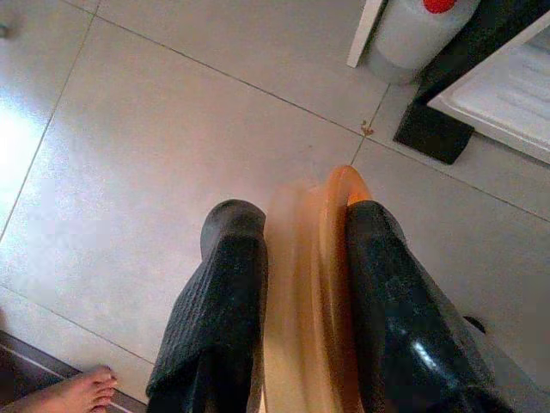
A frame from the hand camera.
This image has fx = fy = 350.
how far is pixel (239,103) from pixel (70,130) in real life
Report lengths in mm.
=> 340 millimetres
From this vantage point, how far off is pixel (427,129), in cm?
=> 59.9 centimetres
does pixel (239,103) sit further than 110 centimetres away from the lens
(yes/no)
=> no
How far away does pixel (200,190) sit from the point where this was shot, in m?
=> 0.677 metres
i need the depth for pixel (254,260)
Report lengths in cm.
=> 7.4 centimetres
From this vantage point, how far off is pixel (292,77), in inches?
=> 25.6 inches
